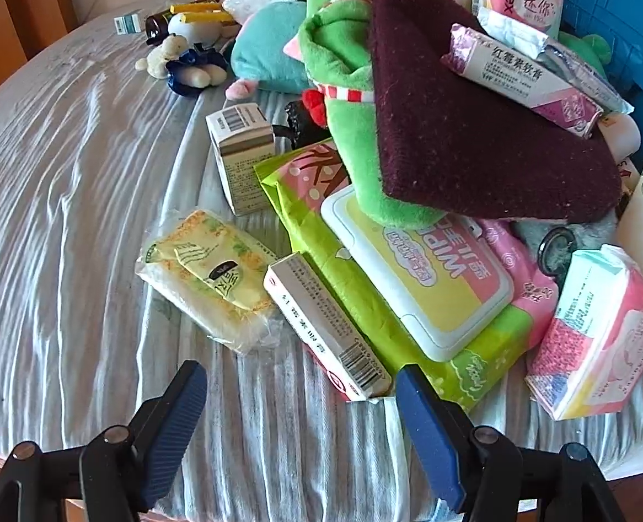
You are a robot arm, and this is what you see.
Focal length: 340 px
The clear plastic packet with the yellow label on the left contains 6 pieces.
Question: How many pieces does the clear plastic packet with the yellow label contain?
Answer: The clear plastic packet with the yellow label contains 6 pieces.

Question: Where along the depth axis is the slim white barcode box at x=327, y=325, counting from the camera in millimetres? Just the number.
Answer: 141

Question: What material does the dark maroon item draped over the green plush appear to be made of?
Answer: Soft, fuzzy fabric

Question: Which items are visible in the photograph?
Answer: Plush toys, small boxes, a wipes package, snack packages, a maroon fabric item, a blue crate and gripper jaws

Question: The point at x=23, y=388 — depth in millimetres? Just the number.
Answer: 129

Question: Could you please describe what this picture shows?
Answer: A robotic gripper is positioned before a bed-like surface with a striped grey cover, on which packaged goods, small boxes, plush toys and a dark maroon cloth item are piled together.

